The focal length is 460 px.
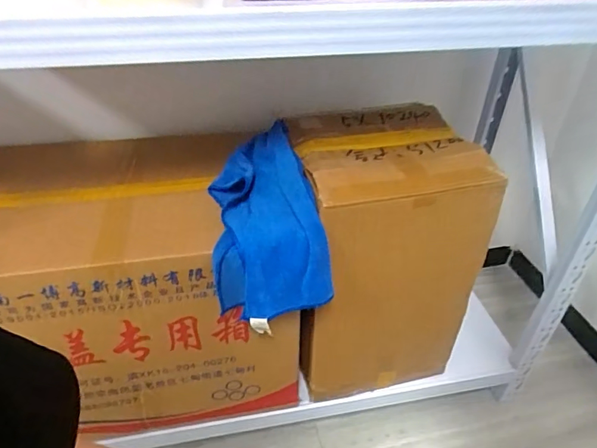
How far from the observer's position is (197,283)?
704 mm

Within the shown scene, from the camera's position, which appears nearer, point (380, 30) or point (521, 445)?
point (380, 30)

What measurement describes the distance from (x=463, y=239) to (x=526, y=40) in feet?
1.06

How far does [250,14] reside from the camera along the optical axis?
48.9cm

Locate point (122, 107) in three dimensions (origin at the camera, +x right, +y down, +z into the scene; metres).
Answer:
(-0.377, -0.249, 0.977)

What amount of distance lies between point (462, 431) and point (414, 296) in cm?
47.7

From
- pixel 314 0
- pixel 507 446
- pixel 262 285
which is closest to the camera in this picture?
pixel 314 0

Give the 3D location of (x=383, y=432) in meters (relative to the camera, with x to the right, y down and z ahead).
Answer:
(0.202, 0.497, 1.087)

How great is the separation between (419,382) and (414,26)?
789 millimetres

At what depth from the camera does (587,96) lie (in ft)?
3.96

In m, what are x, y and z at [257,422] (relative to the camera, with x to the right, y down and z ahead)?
(-0.089, 0.428, 0.983)

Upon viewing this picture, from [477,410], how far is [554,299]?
1.229 feet

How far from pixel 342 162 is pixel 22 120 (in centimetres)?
66.2

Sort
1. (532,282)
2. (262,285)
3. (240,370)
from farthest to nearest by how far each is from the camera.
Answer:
(532,282), (240,370), (262,285)

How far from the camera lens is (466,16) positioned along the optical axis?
535 mm

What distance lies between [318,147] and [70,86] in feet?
1.71

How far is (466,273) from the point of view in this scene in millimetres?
837

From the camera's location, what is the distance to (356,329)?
0.88 m

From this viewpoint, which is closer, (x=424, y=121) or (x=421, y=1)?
(x=421, y=1)

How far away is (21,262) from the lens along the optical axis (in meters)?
0.64

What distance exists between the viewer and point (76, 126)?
95.1 centimetres

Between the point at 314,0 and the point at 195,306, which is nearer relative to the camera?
the point at 314,0

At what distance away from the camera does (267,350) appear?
848 millimetres
